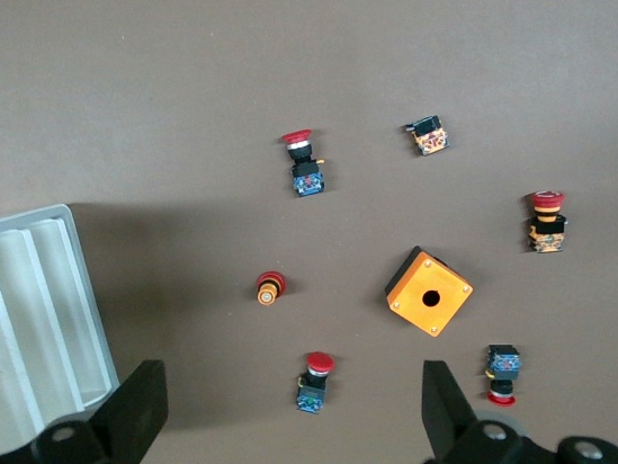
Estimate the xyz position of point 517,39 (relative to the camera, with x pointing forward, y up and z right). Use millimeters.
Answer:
(508, 232, 251)

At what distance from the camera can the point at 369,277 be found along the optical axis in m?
0.584

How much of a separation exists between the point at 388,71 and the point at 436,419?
0.470 metres

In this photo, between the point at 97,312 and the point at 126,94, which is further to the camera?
the point at 97,312

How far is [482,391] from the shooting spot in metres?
0.614

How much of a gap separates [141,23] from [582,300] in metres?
0.672

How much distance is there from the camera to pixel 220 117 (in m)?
0.547

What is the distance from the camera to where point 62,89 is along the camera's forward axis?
55.1 cm

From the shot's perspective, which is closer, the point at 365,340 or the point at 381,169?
the point at 381,169

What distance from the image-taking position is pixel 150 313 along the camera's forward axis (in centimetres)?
61.2

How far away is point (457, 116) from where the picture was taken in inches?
20.91

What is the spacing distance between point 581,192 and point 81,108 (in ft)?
2.116

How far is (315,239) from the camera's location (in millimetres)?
576

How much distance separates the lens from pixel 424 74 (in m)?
0.522

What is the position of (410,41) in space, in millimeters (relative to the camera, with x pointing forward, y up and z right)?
(515, 230, 122)

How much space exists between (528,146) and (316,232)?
291mm

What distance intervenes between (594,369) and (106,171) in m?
0.721

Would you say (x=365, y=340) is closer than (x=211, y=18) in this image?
No

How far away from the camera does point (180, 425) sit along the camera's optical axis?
64.9cm

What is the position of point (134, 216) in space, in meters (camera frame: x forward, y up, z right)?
(0.582, 0.020, -0.228)

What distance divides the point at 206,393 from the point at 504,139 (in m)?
0.536
